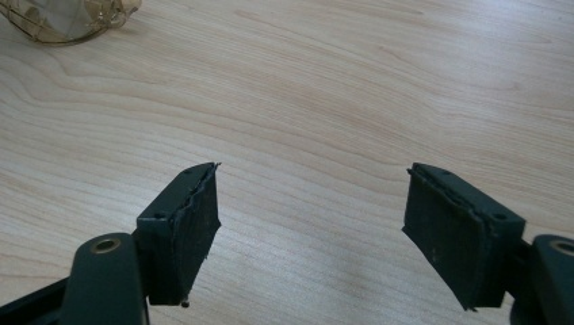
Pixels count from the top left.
the spot at pixel (477,130) depth value: 178 millimetres
the spot at pixel (103,220) depth value: 143 millimetres
the spot at pixel (551,232) depth value: 146 millimetres
the spot at pixel (452,257) depth value: 77 millimetres
